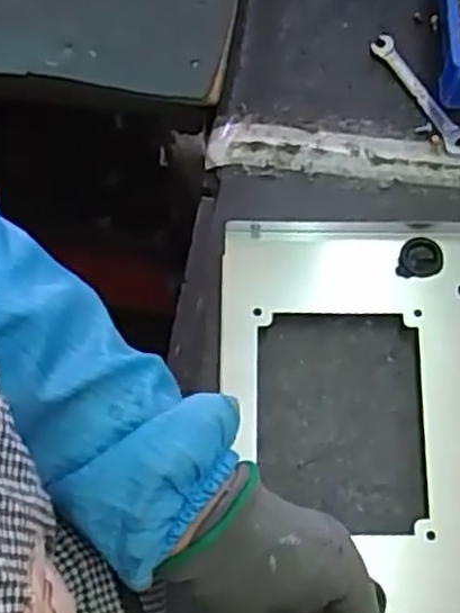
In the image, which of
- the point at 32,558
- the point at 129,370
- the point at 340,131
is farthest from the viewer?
the point at 340,131

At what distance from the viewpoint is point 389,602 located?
44.4 centimetres

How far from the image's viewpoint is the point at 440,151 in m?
0.583

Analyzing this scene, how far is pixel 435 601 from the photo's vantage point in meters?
0.444

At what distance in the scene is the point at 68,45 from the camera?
0.625 m

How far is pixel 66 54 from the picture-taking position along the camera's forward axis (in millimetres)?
625

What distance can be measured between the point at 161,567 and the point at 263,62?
414mm

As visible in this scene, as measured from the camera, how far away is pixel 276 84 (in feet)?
2.004

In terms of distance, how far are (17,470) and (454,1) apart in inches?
20.08

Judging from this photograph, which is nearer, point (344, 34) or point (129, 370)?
point (129, 370)

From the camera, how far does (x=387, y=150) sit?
583mm

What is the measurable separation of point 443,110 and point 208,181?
19.4cm

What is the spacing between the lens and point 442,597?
0.445 m

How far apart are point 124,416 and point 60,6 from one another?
421 mm

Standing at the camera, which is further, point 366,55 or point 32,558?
point 366,55

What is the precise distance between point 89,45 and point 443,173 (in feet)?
0.978

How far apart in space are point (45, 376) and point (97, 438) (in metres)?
0.039

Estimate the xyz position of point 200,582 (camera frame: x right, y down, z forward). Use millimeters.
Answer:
(-14, 138, 365)

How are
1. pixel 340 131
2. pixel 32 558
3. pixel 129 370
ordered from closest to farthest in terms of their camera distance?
1. pixel 32 558
2. pixel 129 370
3. pixel 340 131

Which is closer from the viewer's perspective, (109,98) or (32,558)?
(32,558)

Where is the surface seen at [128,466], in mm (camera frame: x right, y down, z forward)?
(-45, 72, 334)

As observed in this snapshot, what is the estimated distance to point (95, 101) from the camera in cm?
64.4

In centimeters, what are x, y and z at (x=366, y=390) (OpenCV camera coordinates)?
(9.5, 5.9, 50.9)
